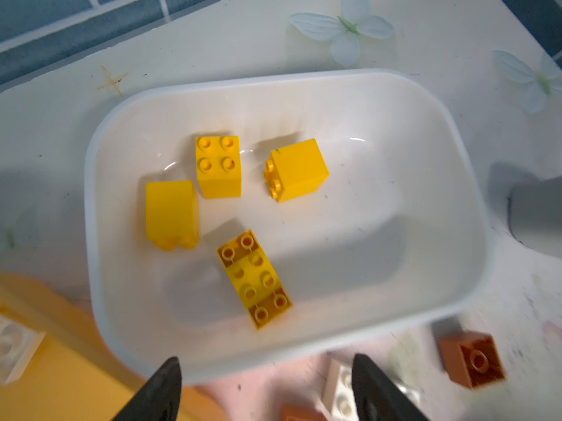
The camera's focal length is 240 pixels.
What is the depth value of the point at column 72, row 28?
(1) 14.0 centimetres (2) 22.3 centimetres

(2)

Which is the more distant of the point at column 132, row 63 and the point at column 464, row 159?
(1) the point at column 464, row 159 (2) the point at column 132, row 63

(2)

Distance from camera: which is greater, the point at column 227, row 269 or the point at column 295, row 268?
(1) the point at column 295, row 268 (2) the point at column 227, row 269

(1)

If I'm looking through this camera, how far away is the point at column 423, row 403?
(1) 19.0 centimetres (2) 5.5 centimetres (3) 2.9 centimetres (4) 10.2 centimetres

(1)

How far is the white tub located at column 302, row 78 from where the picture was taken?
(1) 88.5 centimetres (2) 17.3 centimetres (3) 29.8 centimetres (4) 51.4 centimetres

(2)

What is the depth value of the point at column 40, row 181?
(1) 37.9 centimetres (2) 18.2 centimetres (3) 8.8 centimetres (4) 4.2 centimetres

(2)

